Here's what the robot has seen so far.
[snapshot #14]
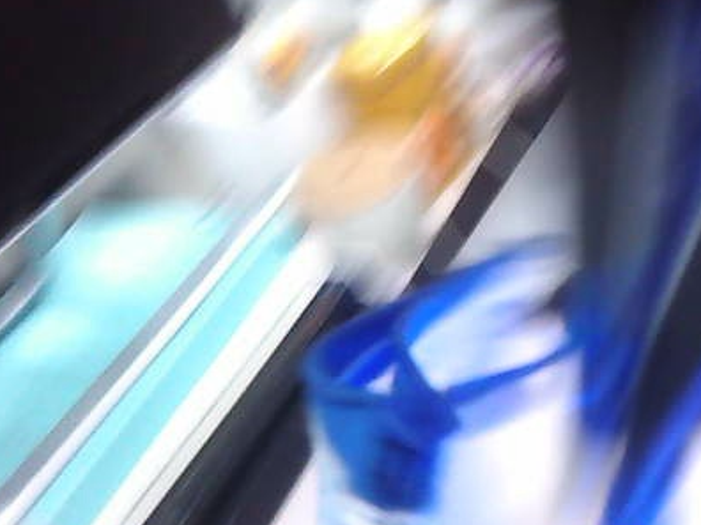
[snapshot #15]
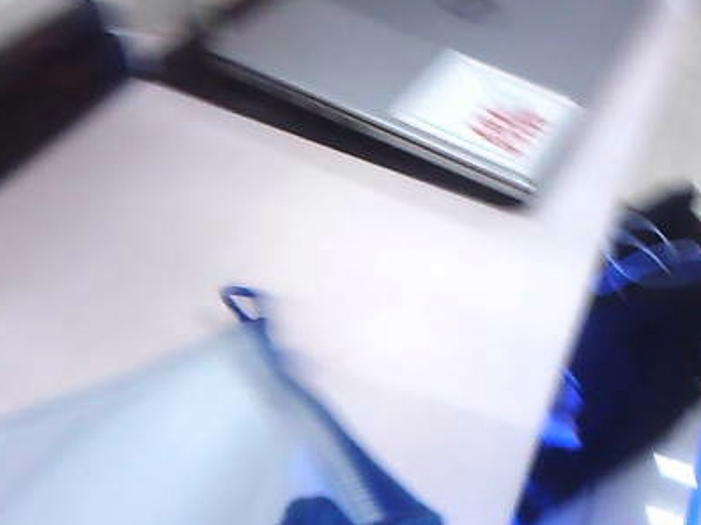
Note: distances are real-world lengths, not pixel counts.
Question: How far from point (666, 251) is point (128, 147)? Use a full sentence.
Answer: The Euclidean distance from point (128, 147) to point (666, 251) measures 72.7 centimetres.

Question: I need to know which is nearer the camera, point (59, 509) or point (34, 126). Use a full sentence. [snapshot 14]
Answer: Of point (34, 126) and point (59, 509), the one nearer the lens is point (59, 509).

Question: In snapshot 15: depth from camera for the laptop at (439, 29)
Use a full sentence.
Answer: The depth of the laptop at (439, 29) is 57.2 centimetres.

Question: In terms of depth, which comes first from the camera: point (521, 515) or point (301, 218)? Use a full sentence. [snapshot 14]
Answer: Comparing point (521, 515) and point (301, 218), the smaller distance from the camera belongs to point (521, 515).

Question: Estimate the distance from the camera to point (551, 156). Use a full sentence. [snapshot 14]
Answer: The camera sees point (551, 156) at a depth of 63.2 centimetres.

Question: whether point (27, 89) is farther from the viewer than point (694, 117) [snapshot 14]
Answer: yes

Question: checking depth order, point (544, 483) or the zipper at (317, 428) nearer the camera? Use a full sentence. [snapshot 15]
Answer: Of point (544, 483) and the zipper at (317, 428), nearest the camera position is the zipper at (317, 428).

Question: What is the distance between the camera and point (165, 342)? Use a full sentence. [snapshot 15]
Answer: The estimated depth of point (165, 342) from the camera is 39.0 centimetres.

